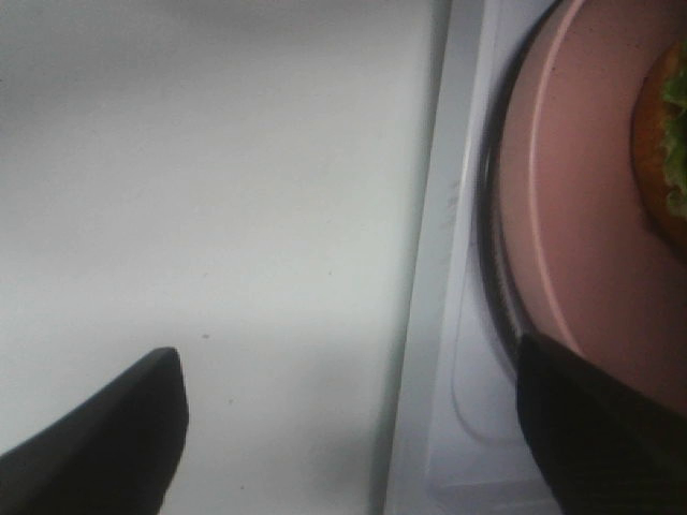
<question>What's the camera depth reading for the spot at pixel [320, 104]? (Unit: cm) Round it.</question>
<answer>25 cm</answer>
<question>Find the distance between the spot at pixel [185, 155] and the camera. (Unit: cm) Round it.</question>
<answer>23 cm</answer>
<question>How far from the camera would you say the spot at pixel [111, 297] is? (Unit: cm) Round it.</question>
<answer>22 cm</answer>
